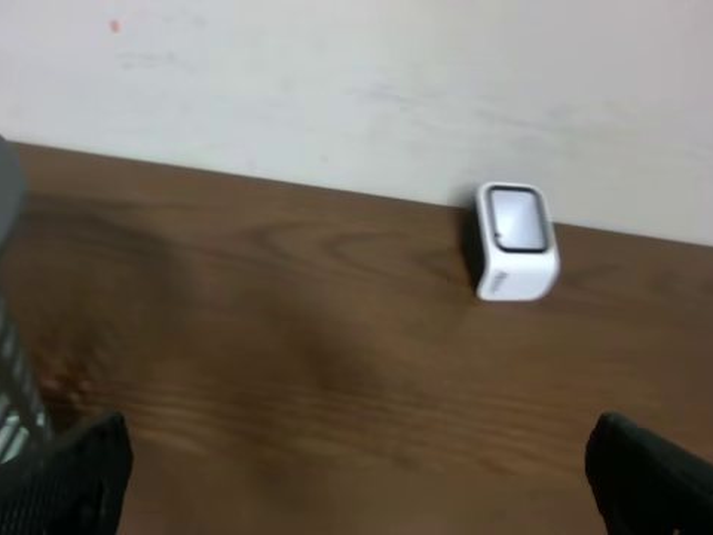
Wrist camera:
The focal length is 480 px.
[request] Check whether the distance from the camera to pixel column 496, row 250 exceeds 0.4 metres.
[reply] yes
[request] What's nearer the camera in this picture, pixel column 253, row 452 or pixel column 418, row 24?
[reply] pixel column 253, row 452
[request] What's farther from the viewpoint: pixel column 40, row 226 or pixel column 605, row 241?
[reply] pixel column 605, row 241
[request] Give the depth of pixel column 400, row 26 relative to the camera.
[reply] about 0.48 metres
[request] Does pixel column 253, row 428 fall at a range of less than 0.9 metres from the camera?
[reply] yes
